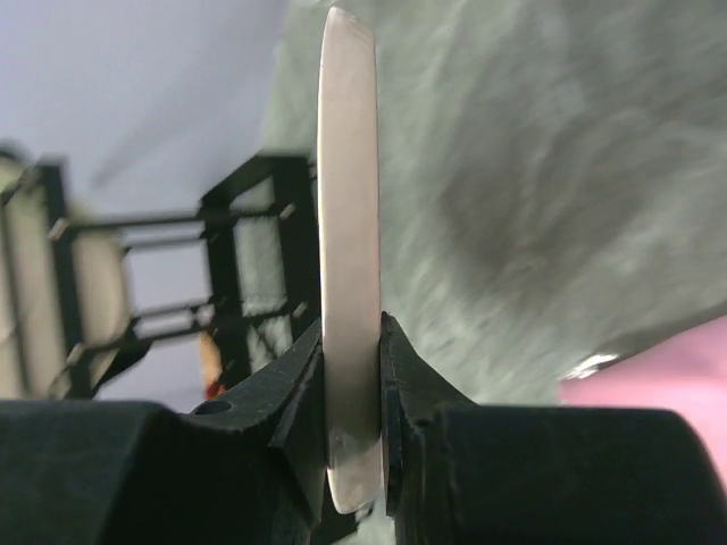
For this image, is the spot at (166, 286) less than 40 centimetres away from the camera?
no
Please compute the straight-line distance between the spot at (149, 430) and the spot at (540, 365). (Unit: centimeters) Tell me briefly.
Approximately 27.1 centimetres.
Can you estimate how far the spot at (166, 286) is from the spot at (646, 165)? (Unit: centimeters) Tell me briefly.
About 73.6 centimetres apart.
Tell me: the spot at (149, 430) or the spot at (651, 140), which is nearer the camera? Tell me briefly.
It looks like the spot at (149, 430) is nearer.
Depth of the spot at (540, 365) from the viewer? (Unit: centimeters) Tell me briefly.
The depth is 27.3 centimetres.
